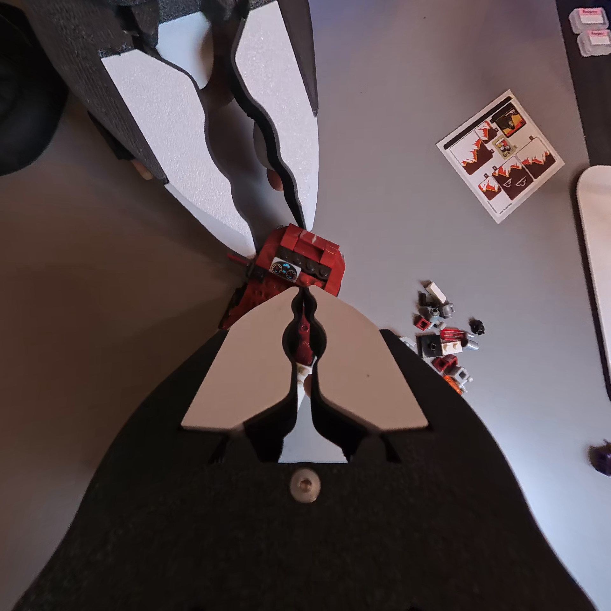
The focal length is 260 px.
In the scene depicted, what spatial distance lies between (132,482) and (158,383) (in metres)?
0.121

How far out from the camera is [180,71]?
9.7 cm

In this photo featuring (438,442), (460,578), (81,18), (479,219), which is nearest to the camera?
(460,578)

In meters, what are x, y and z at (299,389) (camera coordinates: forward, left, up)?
(0.164, 0.004, -0.054)

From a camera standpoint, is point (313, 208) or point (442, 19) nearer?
point (313, 208)

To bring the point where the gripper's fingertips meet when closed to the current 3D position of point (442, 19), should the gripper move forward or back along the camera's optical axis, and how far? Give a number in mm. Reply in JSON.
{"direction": "forward", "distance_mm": 82}

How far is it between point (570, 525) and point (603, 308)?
0.566ft

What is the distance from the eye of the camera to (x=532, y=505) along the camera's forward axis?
19.1 cm

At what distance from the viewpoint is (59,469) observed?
14.6 cm

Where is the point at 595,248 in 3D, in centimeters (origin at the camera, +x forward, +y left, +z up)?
(22.1, -25.0, 4.9)

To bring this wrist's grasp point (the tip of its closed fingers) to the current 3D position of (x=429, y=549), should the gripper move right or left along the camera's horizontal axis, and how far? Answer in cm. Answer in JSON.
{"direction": "right", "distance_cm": 2.0}

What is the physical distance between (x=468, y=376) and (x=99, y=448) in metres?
0.245

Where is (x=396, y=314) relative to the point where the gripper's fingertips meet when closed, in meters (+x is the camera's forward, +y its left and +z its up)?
(0.046, -0.068, -0.015)

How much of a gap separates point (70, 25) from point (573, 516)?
1.286ft

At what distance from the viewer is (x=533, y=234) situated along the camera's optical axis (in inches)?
8.56

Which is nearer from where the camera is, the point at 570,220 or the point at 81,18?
the point at 81,18

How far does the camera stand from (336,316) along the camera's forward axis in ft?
0.338

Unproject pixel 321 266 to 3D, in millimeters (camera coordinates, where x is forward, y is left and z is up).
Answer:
(146, -9, 22)

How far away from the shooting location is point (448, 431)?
0.063 m

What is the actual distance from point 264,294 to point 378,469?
109mm

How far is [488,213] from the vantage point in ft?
0.698

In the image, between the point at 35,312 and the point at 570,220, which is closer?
the point at 35,312

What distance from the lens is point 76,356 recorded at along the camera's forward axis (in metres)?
0.154

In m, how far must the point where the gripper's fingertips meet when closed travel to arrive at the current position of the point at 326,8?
0.241

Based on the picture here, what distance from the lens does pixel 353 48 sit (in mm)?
208

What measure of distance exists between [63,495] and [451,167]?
346 mm

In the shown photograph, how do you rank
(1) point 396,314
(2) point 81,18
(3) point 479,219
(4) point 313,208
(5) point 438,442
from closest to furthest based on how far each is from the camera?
(5) point 438,442 → (2) point 81,18 → (4) point 313,208 → (1) point 396,314 → (3) point 479,219
